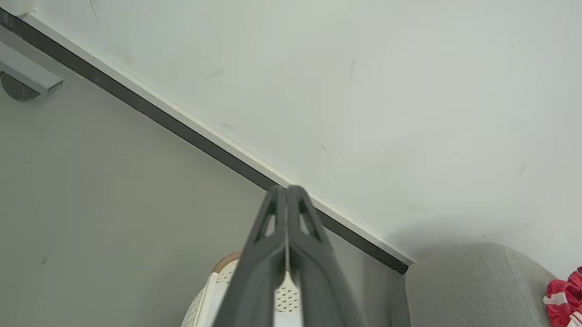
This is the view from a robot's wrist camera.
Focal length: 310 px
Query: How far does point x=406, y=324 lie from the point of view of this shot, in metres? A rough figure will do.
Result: 0.67 metres
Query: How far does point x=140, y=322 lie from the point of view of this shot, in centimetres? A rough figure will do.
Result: 45 centimetres
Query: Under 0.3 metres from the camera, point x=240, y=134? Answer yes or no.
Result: no
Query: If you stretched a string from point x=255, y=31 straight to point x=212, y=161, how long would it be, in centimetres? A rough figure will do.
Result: 33 centimetres
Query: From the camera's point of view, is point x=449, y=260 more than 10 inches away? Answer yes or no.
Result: yes
